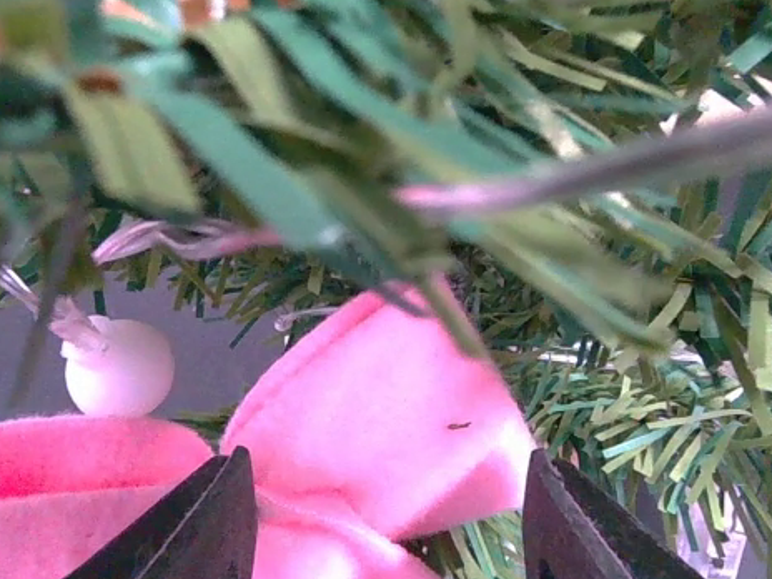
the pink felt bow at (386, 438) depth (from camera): 10.8 cm
